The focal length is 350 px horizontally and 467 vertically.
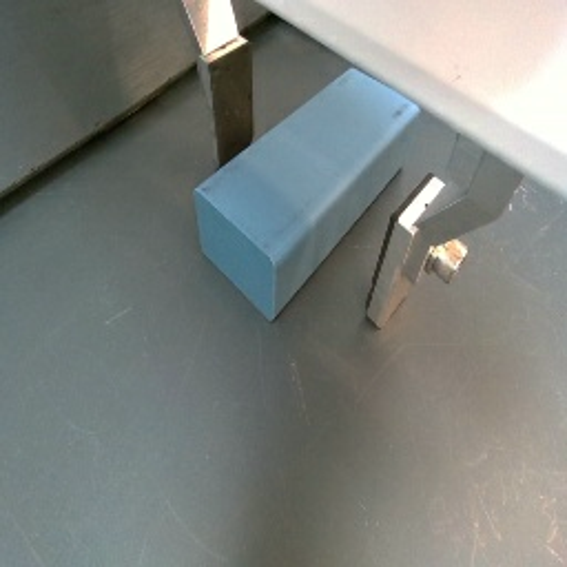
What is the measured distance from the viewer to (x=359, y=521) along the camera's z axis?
3.81 inches

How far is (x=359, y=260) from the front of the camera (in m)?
0.144

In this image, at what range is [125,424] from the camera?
0.108 meters

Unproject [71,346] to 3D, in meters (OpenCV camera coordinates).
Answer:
(-0.071, 0.016, 0.120)

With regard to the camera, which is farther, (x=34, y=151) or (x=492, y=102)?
(x=34, y=151)

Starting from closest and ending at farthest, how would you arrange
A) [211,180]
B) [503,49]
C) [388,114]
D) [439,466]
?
[503,49]
[439,466]
[211,180]
[388,114]

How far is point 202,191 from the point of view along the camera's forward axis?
123 mm

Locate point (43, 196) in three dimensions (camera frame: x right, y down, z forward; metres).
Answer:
(-0.106, -0.031, 0.156)

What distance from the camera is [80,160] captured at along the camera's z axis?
16.9 cm

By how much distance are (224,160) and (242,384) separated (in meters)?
0.090

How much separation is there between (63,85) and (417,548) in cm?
19.7

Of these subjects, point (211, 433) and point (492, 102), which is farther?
point (211, 433)

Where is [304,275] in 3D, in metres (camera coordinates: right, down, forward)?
(0.011, -0.003, 0.132)

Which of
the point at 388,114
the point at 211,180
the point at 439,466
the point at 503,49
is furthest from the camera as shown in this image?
the point at 388,114

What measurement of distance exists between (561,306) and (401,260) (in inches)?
3.13

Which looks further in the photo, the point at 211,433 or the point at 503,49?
the point at 211,433

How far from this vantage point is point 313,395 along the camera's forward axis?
115mm

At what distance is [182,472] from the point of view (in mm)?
101

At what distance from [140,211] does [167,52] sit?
3.27 inches

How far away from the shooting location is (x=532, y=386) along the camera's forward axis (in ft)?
0.390

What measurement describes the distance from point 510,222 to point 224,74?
0.139 metres

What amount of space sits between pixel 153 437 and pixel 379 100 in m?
0.140

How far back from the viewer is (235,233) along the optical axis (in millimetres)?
117
